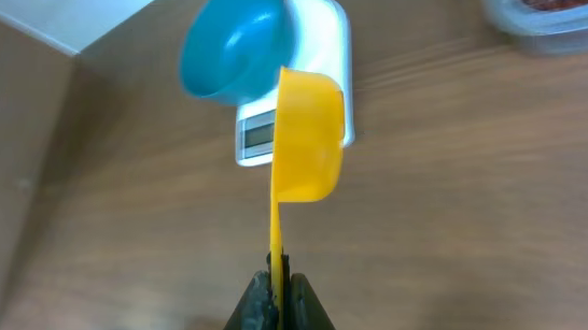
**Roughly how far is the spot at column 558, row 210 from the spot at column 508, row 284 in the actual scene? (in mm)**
67 mm

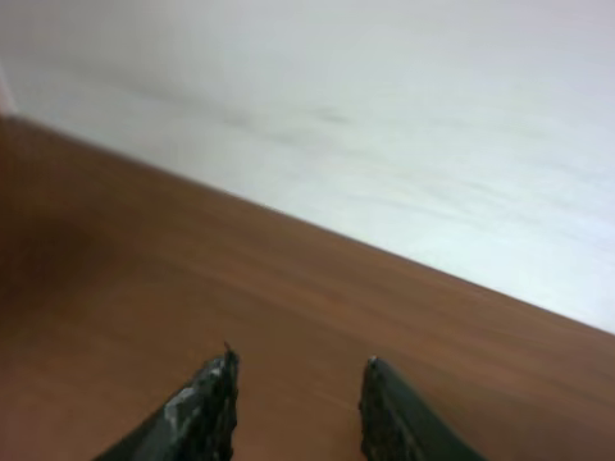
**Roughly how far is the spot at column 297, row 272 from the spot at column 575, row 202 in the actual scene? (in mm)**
327 mm

